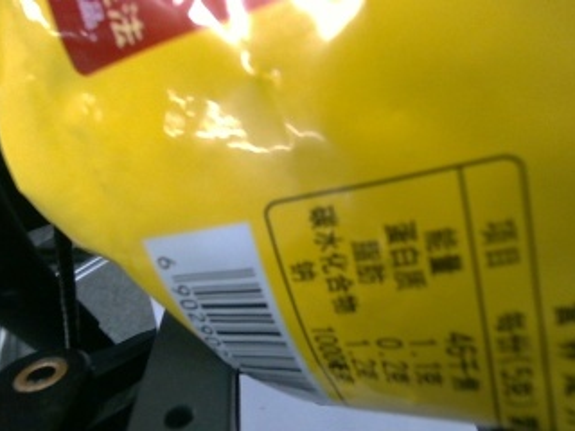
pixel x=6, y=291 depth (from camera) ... 12.4 inches
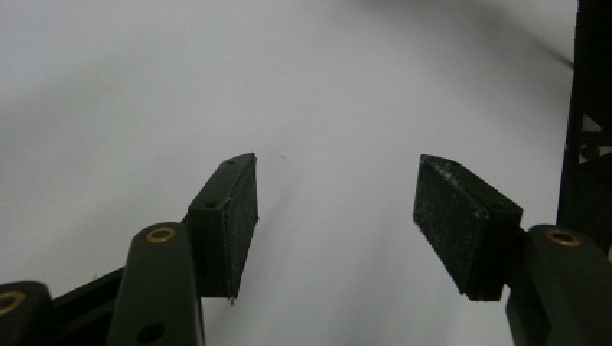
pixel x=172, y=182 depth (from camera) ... 6.0 inches
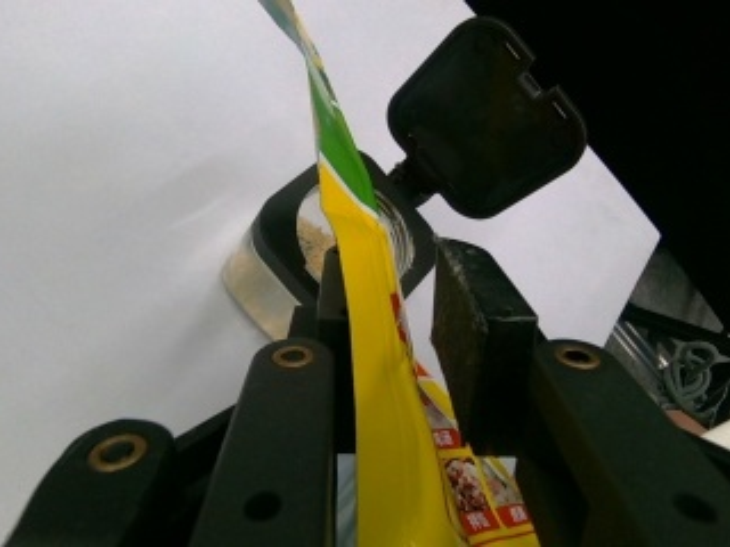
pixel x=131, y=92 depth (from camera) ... 11.1 inches
